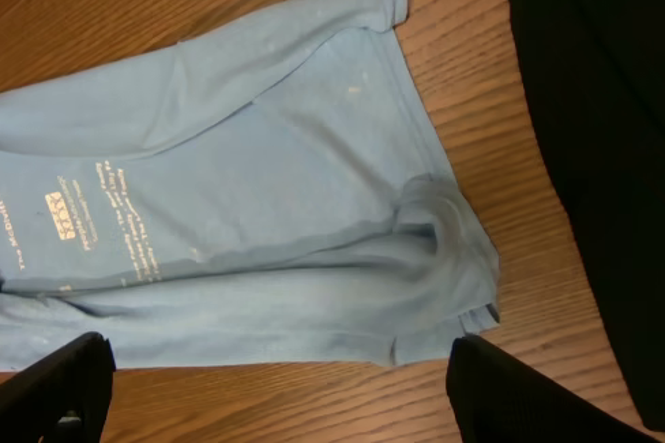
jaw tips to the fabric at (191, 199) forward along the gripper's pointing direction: 24 centimeters
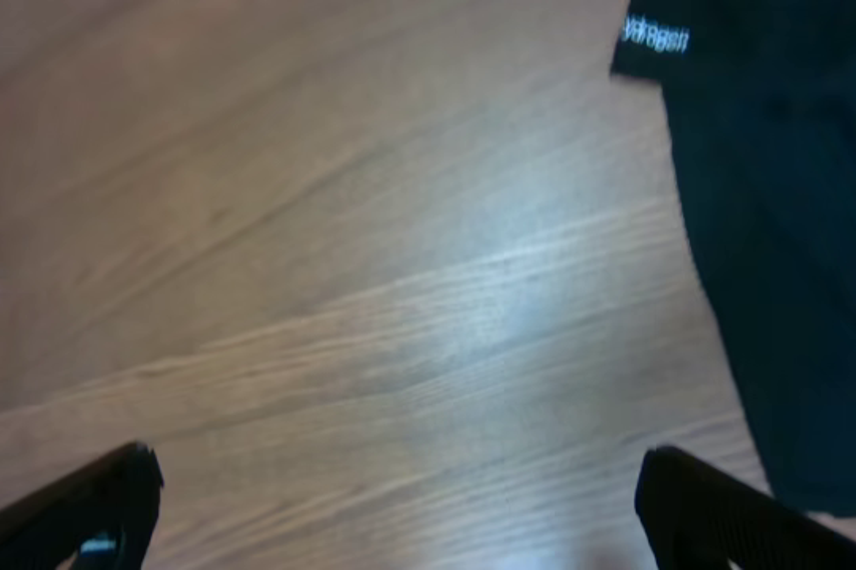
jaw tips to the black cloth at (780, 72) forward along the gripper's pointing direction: 30 centimeters
